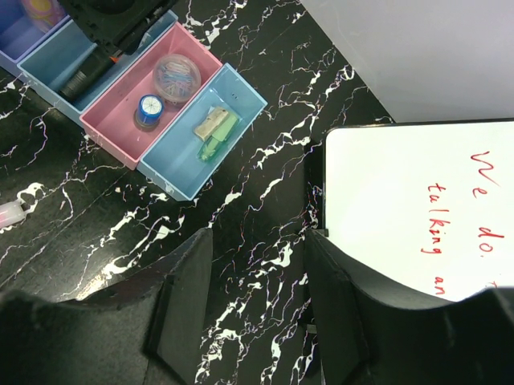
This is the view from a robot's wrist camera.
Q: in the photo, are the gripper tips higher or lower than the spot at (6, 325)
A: higher
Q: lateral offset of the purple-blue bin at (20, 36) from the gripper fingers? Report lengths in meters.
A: left: 0.286 m
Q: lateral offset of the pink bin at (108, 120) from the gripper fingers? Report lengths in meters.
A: left: 0.193 m
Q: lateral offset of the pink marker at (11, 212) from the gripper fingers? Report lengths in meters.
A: left: 0.276 m
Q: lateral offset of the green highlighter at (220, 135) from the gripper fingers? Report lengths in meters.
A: left: 0.054 m
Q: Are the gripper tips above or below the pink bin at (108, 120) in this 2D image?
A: below
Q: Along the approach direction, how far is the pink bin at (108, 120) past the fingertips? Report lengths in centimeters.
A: 25.3 cm
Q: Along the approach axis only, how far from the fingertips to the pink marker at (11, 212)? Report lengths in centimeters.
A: 13.0 cm
